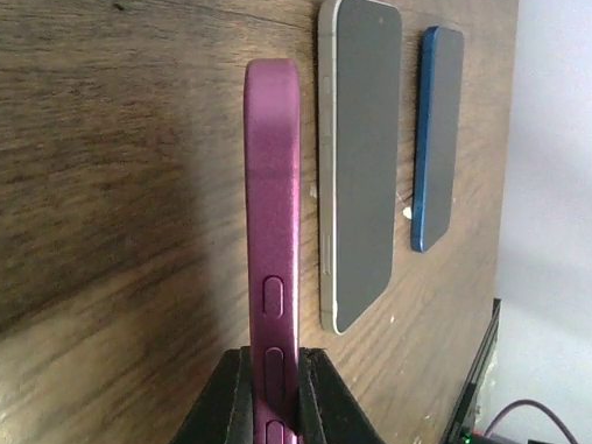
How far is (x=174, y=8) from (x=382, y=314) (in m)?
0.219

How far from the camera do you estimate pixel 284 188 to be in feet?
0.243

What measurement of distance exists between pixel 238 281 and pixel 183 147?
5.1 cm

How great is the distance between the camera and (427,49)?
0.279m

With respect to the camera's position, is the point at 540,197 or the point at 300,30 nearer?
the point at 300,30

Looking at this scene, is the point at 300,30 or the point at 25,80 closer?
the point at 25,80

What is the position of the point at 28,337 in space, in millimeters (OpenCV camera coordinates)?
(-56, 24, 93)

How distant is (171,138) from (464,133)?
0.346 metres

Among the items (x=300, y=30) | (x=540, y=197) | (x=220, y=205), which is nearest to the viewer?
(x=220, y=205)

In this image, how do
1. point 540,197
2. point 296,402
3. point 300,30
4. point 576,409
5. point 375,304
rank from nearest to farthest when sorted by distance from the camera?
point 296,402
point 300,30
point 375,304
point 540,197
point 576,409

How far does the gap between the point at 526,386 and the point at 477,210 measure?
449 millimetres

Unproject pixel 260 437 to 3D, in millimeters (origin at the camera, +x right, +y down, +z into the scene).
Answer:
(-6, 38, 82)

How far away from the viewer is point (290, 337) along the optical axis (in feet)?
0.258

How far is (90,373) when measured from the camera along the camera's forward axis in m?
0.108

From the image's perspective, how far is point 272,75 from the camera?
7.2cm

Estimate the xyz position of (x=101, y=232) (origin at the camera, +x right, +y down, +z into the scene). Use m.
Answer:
(-0.046, 0.002, 0.105)

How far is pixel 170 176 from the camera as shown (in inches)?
4.79

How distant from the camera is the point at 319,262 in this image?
20.2cm

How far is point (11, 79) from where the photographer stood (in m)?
0.083

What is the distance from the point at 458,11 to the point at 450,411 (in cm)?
41.5

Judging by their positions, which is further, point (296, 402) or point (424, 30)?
point (424, 30)

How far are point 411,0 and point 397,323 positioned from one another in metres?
0.201

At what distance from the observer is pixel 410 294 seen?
1.084ft
